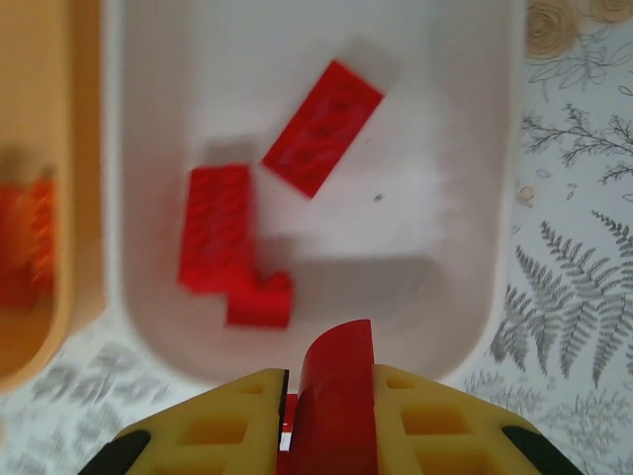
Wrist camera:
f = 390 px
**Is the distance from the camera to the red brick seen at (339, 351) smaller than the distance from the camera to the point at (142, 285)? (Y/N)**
Y.

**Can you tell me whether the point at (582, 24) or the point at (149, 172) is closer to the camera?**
The point at (149, 172).

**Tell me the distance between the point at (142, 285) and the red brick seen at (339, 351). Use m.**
0.118 metres.

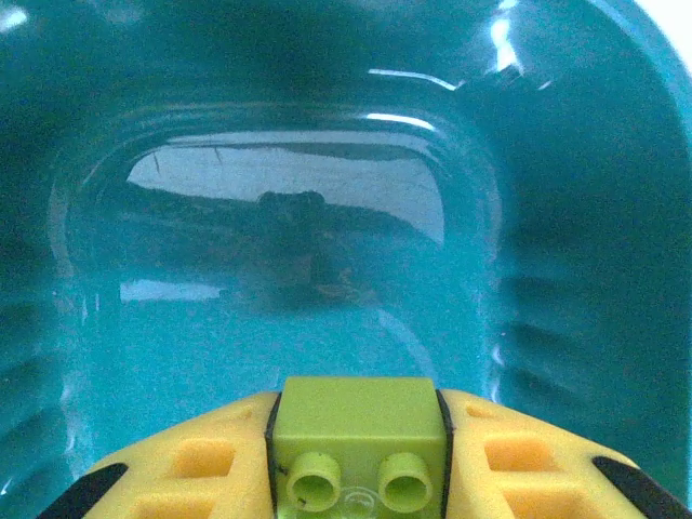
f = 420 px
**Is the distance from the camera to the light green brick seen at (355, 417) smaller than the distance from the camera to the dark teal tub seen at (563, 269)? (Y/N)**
Y.

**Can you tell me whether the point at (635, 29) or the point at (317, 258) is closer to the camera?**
The point at (635, 29).

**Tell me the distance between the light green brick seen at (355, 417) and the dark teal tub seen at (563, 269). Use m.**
0.075 metres.

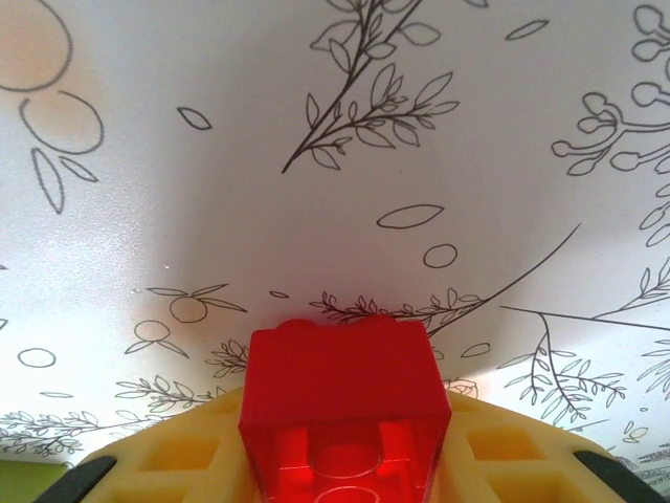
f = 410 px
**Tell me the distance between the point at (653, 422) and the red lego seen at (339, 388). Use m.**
0.115 metres.

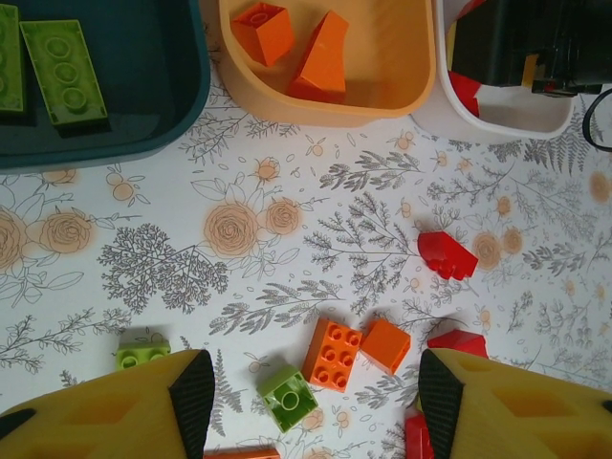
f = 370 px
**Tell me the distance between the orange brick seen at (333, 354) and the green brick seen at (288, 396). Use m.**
0.044 metres.

